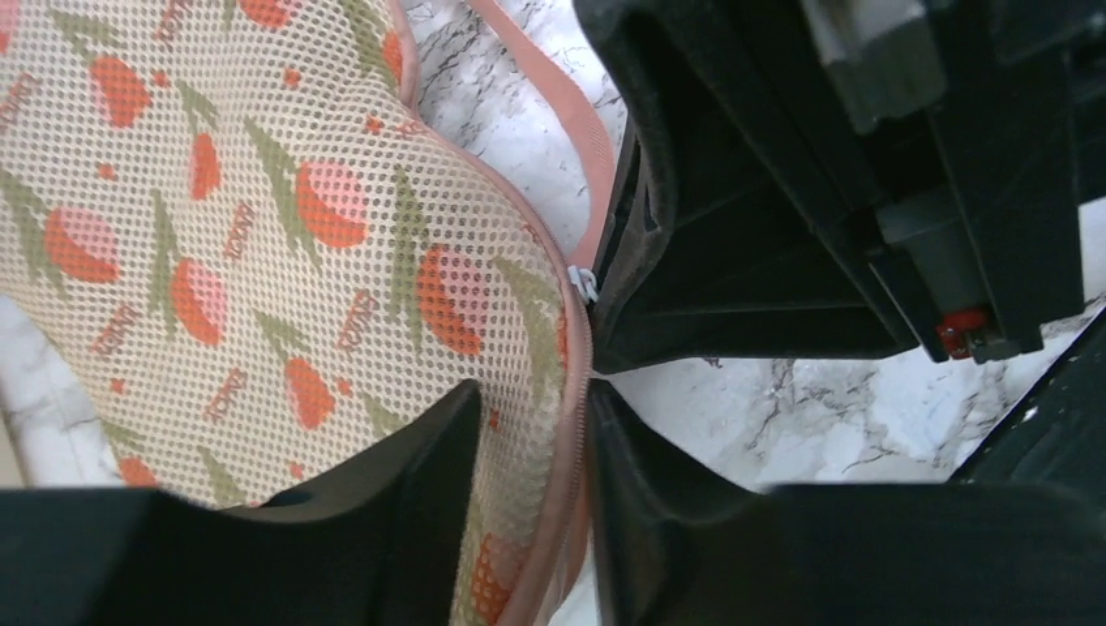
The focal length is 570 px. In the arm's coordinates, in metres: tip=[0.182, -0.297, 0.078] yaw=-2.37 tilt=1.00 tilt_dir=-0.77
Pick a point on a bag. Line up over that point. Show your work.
Bag: pixel (278, 266)
Spot straight below the gripper: (530, 390)
Gap right in the picture ≈ -0.078 m
Gap up in the picture ≈ 0.038 m
Picture right, in the arm's axes = (cos(yaw), sin(yaw)) = (cos(-2.37), sin(-2.37)) = (-0.717, -0.697)
Picture up, in the arm's axes = (-sin(yaw), cos(yaw)) = (0.697, -0.717)
Move = gap right × picture right + gap up × picture up = -0.078 × (-0.717, -0.697) + 0.038 × (0.697, -0.717) = (0.082, 0.027) m
New position = tip + move = (0.182, -0.297) + (0.082, 0.027) = (0.264, -0.270) m
Distance to move = √(0.082² + 0.027²) = 0.086 m
Lined up before moving (within 0.02 m)? 0.086 ≥ 0.02, so no
